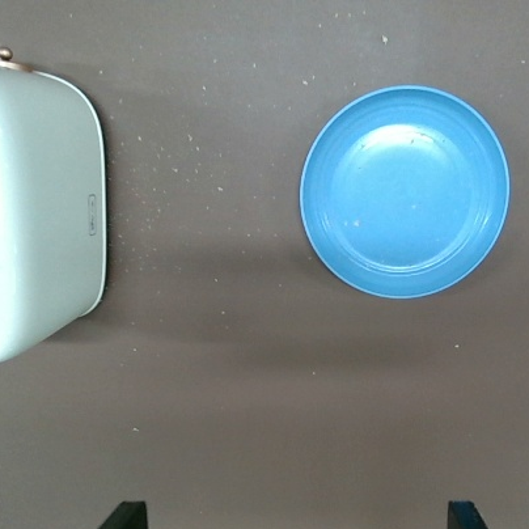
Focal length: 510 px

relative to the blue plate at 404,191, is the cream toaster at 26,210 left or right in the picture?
left
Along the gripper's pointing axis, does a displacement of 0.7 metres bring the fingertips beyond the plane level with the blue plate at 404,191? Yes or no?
yes
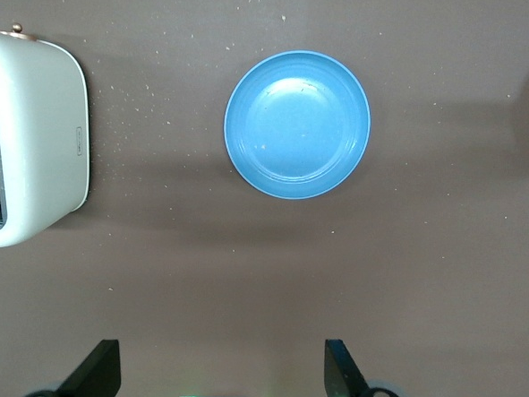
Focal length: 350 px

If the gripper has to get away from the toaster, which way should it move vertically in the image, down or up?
down
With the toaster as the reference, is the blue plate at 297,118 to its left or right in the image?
right
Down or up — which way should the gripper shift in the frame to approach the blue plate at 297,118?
up
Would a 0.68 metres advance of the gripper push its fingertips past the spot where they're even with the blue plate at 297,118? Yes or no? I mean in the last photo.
yes
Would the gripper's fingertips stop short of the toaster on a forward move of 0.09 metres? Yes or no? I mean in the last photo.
yes
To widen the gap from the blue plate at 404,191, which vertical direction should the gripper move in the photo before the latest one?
down
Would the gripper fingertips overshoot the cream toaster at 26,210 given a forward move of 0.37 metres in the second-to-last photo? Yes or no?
yes
